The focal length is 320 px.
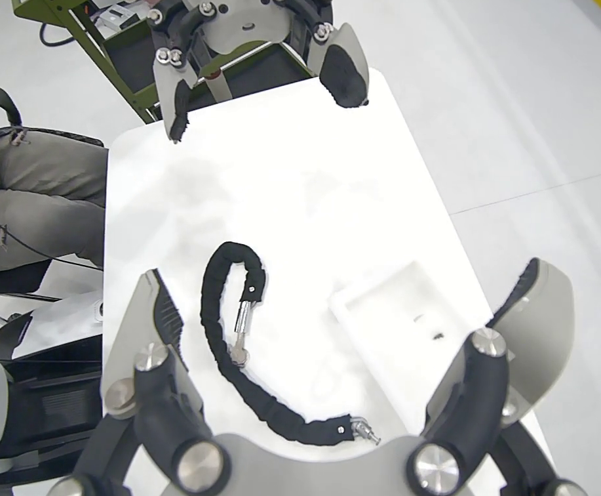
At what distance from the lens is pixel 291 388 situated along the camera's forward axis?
1.455 ft

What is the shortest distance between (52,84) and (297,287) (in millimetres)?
2096

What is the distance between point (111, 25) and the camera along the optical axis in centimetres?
175.4

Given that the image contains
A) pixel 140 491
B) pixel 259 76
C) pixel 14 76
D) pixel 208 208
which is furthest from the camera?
pixel 14 76

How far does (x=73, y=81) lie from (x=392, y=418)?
2214mm

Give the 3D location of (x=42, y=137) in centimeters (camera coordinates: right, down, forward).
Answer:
(-67.0, -28.5, 83.8)

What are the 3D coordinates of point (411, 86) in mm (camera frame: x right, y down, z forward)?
(492, -726, 1359)

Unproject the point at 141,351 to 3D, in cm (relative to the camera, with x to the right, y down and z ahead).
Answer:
(-4.6, 3.0, 9.3)

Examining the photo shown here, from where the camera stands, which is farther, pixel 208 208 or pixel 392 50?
pixel 392 50

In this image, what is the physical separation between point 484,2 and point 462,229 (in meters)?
1.327

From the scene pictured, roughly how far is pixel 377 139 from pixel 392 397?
0.438 metres

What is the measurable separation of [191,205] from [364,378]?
421 mm

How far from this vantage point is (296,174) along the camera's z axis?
577 millimetres

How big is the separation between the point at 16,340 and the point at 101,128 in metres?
1.102

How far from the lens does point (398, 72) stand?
1.400 m

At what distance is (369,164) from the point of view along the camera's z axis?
0.556 metres

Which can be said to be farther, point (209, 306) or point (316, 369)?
point (209, 306)

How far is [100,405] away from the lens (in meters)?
0.834

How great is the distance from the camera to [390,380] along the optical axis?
380 millimetres

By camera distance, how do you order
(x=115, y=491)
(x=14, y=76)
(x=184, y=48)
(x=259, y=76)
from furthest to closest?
(x=14, y=76)
(x=259, y=76)
(x=184, y=48)
(x=115, y=491)

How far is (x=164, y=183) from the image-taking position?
62.2cm

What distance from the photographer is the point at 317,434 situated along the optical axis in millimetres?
405

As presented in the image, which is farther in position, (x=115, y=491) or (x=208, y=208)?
(x=208, y=208)
